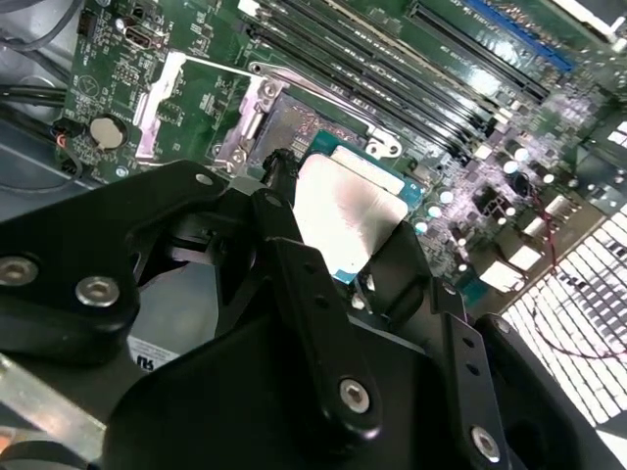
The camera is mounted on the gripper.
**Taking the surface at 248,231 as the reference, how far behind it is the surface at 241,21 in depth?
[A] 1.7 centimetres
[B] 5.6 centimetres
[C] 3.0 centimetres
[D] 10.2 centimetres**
D

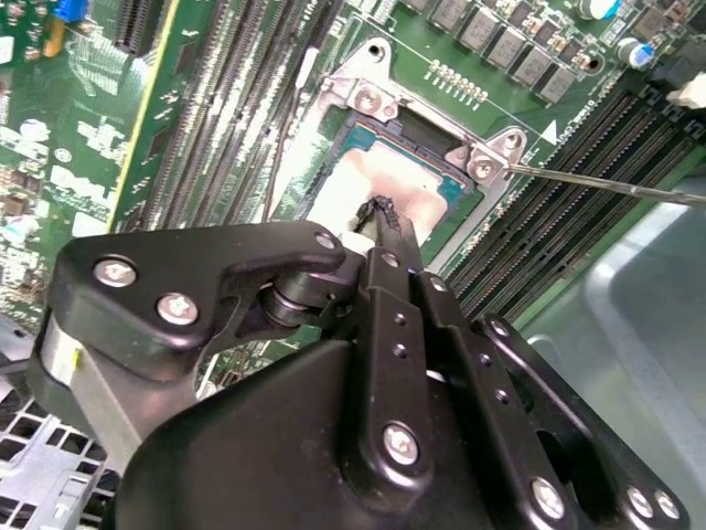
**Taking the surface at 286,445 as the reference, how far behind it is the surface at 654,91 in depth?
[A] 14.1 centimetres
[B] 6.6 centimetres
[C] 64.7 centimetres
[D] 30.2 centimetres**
B

